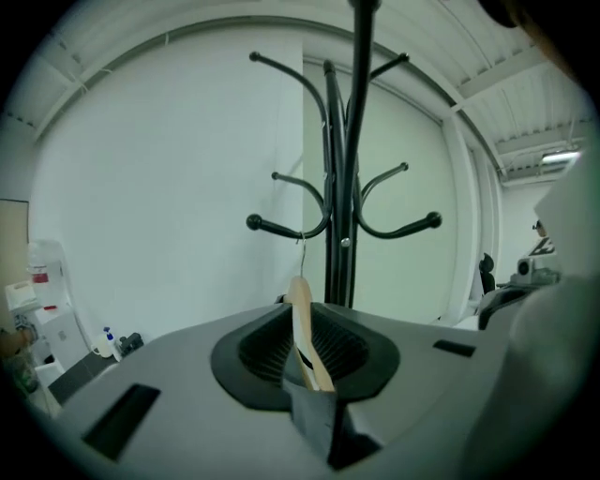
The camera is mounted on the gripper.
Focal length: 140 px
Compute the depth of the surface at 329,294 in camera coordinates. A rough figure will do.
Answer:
Around 9 inches.
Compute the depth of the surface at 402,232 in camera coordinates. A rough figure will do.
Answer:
Around 6 inches.
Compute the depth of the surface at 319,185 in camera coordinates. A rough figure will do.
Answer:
Around 25 inches.
